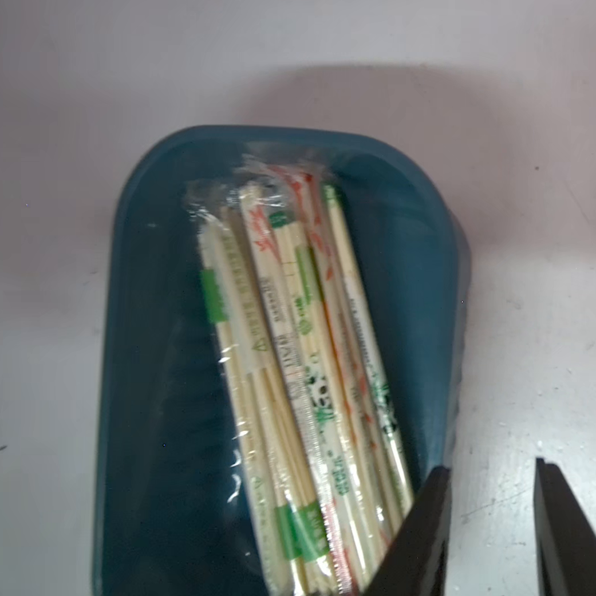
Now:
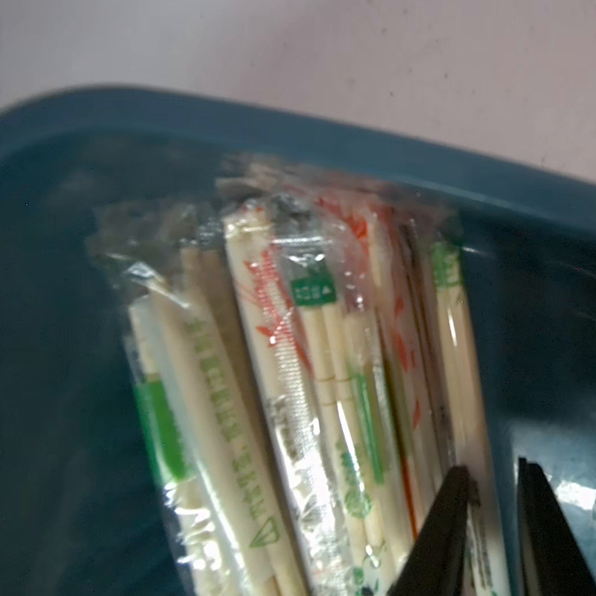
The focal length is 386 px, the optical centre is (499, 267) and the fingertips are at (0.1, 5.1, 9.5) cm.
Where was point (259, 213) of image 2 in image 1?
[254, 187]
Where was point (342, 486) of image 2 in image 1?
[296, 318]
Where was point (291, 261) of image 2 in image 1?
[269, 206]
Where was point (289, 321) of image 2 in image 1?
[269, 236]
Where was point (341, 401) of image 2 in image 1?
[294, 274]
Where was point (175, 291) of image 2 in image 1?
[218, 221]
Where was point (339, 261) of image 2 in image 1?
[289, 205]
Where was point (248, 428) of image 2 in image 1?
[251, 290]
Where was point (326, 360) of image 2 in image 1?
[286, 253]
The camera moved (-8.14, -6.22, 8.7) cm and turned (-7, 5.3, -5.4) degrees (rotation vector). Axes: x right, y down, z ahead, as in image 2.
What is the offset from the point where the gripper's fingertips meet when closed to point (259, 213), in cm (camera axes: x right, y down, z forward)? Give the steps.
Match in image 1: (254, 187)
Lens distortion: small
Corrected for the turn = (254, 187) rotated by (7, -5.3, 5.4) degrees = (202, 102)
Disparity in y = 102 - 213 = -111 px
Pixels from centre = 102 - 267 = -165 px
Depth = (focal length * move down - pixels from centre * move ahead) / disparity = (386 * (-6.22) - (-165) * 8.7) / (-111) = (-2400.92 - (-1435.5)) / (-111) = -965.42 / (-111) = 8.7 cm
Right of the camera = (x - centre x) * depth / focal length = (259 - 499) * 8.7 / 386 = -5.4 cm
Down from the camera = (y - centre y) * depth / focal length = (213 - 267) * 8.7 / 386 = -1.2 cm
Offset = (right, down, depth) - fingertips = (-5.4, -1.2, 8.7) - (0.1, 5.1, 9.5) = (-5.5, -6.3, -0.8) cm
Between the fingers? no
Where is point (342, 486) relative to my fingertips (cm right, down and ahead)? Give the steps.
Match in image 1: (296, 318)
Lens distortion: small
Corrected for the turn = (296, 318) rotated by (7, -5.3, 5.4) degrees = (247, 250)
Disparity in y = 250 - 486 = -236 px
Pixels from centre = 250 - 267 = -17 px
Depth = (focal length * move down - pixels from centre * move ahead) / disparity = (386 * (-6.22) - (-17) * 8.7) / (-236) = (-2400.92 - (-147.9)) / (-236) = -2253.02 / (-236) = 9.5 cm
Right of the camera: about -3.9 cm
Down from the camera: about 5.1 cm
Offset = (right, down, depth) - fingertips = (-3.9, 5.1, 9.5) - (0.1, 5.1, 9.5) = (-4.0, 0.0, 0.0) cm
Between the fingers? maybe
